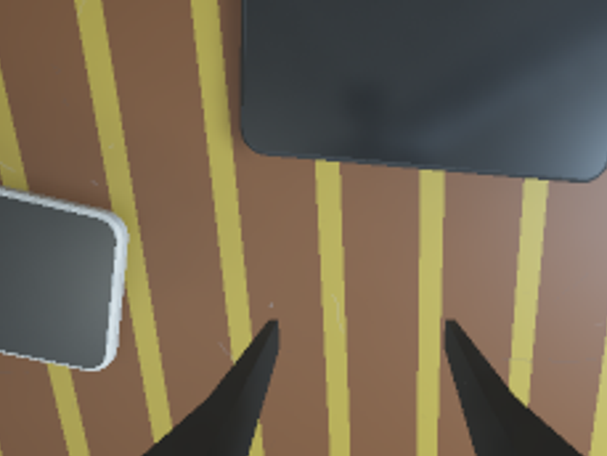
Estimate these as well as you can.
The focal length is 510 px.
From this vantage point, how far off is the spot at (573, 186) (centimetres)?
20.0 centimetres
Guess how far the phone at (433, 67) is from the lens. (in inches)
7.5 inches
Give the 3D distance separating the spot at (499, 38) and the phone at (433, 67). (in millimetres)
26 millimetres
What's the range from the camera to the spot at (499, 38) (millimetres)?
185 millimetres
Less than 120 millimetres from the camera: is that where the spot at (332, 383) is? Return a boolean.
false
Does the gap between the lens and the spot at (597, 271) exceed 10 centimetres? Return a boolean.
true
